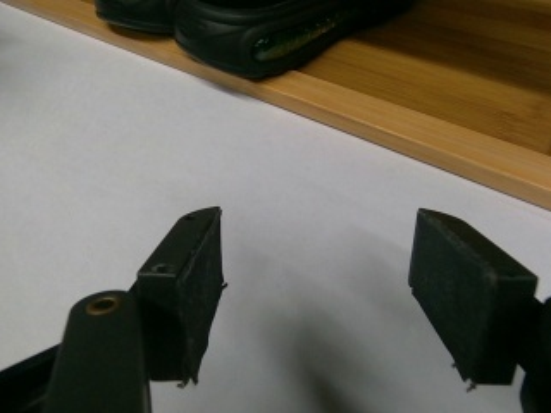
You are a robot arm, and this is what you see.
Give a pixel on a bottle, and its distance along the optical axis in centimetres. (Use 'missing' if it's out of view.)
missing

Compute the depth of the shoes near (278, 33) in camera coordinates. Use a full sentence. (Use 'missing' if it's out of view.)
The estimated depth of the shoes near (278, 33) from the camera is 18.3 centimeters.

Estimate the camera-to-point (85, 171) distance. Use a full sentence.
Point (85, 171) is at a depth of 18.1 centimeters.

